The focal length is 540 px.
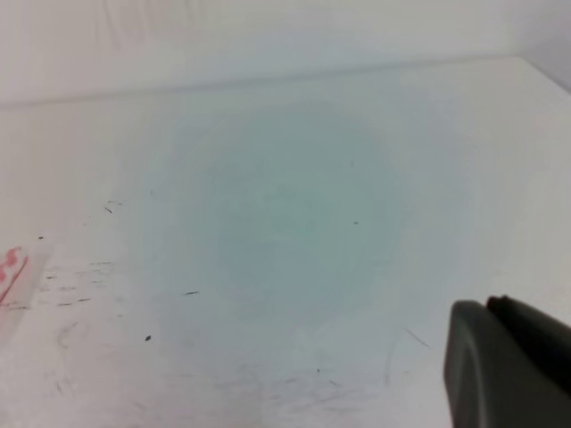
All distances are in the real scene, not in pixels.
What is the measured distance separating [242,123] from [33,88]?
0.29 metres

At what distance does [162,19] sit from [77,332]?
0.43 meters

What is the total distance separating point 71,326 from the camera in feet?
1.11

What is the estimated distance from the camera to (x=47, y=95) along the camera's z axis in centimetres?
67.5

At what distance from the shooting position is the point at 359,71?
64.9cm

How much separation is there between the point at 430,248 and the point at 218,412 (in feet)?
0.61

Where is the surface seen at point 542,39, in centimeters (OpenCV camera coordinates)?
(31.9, -22.9, 65.4)

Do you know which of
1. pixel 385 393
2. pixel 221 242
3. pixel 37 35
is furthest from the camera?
pixel 37 35

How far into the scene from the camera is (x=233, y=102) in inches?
24.02

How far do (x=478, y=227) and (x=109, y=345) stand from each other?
0.26 m

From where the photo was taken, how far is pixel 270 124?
558 millimetres

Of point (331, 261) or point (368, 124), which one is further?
point (368, 124)

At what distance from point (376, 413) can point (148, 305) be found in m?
0.16

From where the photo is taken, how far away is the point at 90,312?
35.0 centimetres

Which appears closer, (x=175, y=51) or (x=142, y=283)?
(x=142, y=283)

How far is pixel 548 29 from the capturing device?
64.6 cm

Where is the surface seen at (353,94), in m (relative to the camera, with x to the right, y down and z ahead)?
(0.085, -0.149, 0.598)

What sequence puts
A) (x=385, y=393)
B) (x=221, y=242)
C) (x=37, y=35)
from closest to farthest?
1. (x=385, y=393)
2. (x=221, y=242)
3. (x=37, y=35)

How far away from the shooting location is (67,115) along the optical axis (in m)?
0.62

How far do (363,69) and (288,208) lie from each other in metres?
0.31

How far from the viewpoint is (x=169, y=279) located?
0.37m

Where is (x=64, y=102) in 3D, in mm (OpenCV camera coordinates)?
(-251, -152, 649)

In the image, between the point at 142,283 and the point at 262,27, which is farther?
the point at 262,27
